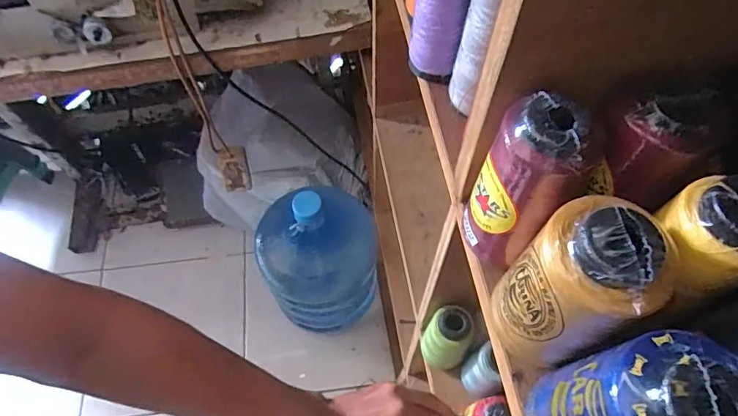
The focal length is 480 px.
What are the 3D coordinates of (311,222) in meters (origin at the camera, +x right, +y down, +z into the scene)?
(-0.109, 0.027, 0.900)

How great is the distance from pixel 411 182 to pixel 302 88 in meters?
0.555

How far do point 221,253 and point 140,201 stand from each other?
0.942 feet

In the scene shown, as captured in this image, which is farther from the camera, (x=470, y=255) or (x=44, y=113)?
(x=44, y=113)

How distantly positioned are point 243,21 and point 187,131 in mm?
745

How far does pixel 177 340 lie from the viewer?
0.368 meters

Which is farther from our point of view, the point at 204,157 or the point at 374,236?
the point at 204,157

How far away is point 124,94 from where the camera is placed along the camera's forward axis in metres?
1.383

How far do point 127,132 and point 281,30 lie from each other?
0.880 metres

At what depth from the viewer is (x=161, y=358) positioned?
36.0 centimetres

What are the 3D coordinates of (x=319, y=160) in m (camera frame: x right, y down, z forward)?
(-0.117, -0.112, 1.127)

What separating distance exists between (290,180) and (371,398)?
29.61 inches

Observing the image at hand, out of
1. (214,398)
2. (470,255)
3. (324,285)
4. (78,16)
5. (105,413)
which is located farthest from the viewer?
(105,413)

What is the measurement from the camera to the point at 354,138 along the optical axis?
118.5cm

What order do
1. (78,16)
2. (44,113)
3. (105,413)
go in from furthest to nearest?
(44,113)
(105,413)
(78,16)

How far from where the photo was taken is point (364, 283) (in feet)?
3.365

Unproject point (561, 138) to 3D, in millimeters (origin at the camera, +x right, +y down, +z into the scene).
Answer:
(80, -29, 198)

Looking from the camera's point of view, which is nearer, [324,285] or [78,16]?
[78,16]

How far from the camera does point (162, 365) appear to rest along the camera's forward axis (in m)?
0.362

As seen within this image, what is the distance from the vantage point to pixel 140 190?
1376 mm

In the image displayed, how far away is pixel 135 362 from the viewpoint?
0.347 m

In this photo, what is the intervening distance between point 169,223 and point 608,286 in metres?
1.360

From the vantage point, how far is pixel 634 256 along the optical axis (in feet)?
0.556
